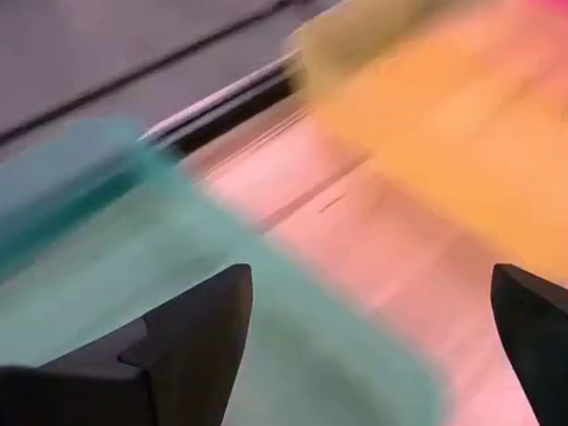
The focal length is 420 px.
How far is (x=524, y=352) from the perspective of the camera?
8.5 cm

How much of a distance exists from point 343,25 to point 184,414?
1.096ft

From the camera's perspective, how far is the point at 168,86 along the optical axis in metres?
1.643

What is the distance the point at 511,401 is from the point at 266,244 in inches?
6.88

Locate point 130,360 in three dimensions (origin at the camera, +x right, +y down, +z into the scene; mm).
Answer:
(-22, 21, 63)

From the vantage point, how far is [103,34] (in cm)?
194.6

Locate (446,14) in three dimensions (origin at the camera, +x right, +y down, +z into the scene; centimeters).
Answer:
(15.1, -18.5, 37.5)

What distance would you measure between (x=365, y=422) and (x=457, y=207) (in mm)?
145

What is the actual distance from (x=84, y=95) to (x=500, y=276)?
184.9cm

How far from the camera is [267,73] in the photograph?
1.201 feet

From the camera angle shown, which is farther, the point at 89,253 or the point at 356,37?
the point at 356,37

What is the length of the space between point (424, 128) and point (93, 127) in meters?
0.237

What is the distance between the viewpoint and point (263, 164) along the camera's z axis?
1.082 feet

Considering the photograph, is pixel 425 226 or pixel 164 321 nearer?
pixel 164 321

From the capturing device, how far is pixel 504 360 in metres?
0.228

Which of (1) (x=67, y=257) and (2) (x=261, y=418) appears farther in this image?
(1) (x=67, y=257)

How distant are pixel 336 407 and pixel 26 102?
185.8 centimetres

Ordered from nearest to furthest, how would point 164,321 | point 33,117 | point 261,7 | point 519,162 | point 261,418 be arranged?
1. point 164,321
2. point 261,418
3. point 519,162
4. point 33,117
5. point 261,7

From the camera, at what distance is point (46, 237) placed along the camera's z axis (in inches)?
11.86

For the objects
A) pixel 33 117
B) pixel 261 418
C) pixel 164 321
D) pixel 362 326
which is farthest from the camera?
pixel 33 117

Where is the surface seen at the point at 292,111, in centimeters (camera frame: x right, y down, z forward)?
(0.8, -8.6, 36.0)

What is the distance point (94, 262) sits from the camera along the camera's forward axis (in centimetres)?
29.3

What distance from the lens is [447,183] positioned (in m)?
0.260
